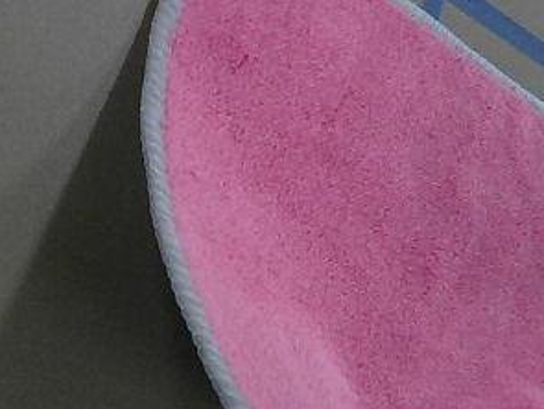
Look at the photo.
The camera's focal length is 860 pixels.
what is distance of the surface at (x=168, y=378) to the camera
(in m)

around 0.256m

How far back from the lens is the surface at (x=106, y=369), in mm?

around 243mm

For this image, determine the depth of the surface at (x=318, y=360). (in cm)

around 27.3cm

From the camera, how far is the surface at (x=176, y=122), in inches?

around 10.0in

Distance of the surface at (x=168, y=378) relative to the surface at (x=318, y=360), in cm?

around 4.9cm

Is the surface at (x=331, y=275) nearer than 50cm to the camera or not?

yes

